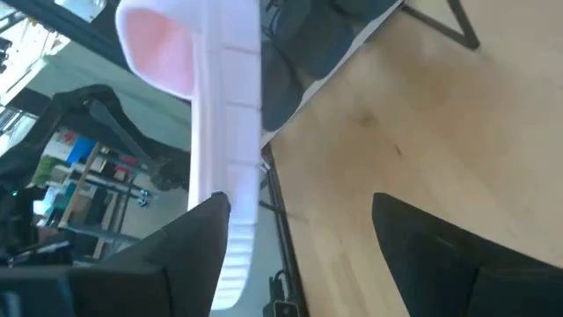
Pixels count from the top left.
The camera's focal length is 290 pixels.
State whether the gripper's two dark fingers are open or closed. open
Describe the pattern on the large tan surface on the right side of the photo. wood grain
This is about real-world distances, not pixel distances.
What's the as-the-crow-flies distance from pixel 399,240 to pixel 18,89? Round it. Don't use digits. three hundred ninety-three centimetres
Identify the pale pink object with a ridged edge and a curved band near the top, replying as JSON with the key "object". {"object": "slide sandal"}
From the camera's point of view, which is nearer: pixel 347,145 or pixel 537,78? pixel 537,78
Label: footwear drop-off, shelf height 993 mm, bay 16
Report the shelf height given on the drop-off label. The shelf height on the label is 993 mm.
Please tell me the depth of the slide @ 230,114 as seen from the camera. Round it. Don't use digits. twelve centimetres
